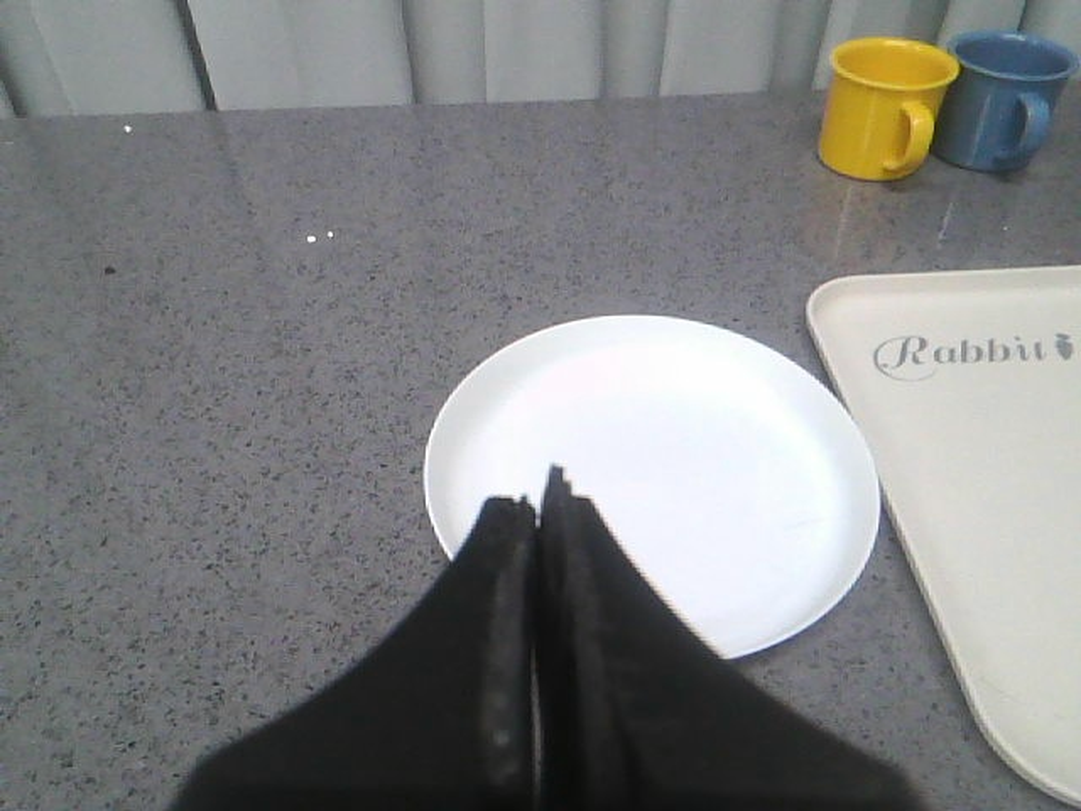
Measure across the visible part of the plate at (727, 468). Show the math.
Physical size ≈ 18.5 cm
Edges: (452, 392), (871, 546)
Size in pixels = √((871 - 452)² + (546 - 392)²) = 446 px
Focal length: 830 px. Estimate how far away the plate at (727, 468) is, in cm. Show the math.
Distance from the camera = focal length × physical size / size in pixels = 830 × 18.5 / 446 = 34.4 cm
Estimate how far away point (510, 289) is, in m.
0.467
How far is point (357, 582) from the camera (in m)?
0.327
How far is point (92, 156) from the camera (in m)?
0.594
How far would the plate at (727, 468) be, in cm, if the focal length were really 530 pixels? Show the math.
Distance from the camera = focal length × physical size / size in pixels = 530 × 18.5 / 446 = 22.0 cm
